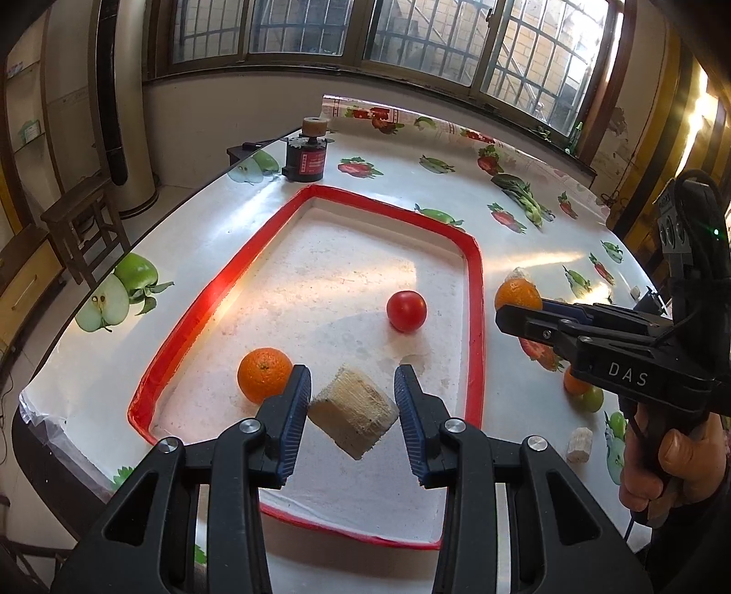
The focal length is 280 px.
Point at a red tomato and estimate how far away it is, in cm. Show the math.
Location: (407, 306)
Edge pixels: (406, 290), (406, 332)
Apparent size = 332 − 290 = 42 px
Physical size ≈ 3.2 cm
Depth = focal length × physical size / apparent size = 280 × 3.2 / 42 = 21.3 cm
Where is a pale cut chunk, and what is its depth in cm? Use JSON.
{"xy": [348, 409], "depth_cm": 10.1}
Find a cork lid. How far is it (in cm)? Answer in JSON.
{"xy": [313, 126], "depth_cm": 31.9}
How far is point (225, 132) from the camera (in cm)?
133.8
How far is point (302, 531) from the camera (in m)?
0.118
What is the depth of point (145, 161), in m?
1.325
